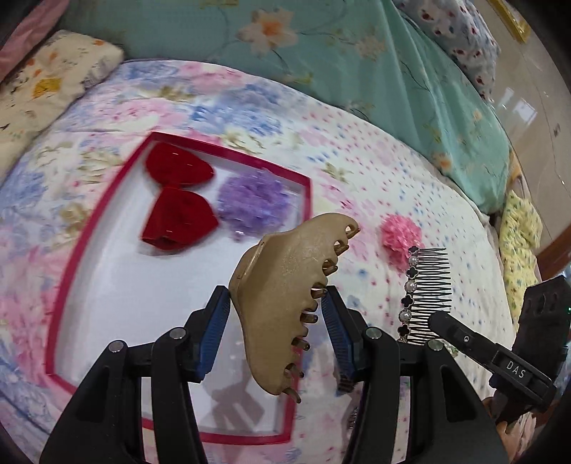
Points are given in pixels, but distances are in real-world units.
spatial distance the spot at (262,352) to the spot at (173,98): 0.385 m.
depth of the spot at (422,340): 0.138 m.
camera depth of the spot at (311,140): 0.358 m.
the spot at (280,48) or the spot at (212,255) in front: The spot at (212,255).
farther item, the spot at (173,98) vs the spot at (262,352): The spot at (173,98).
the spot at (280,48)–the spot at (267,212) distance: 0.328 m.
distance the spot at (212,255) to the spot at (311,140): 0.269 m.
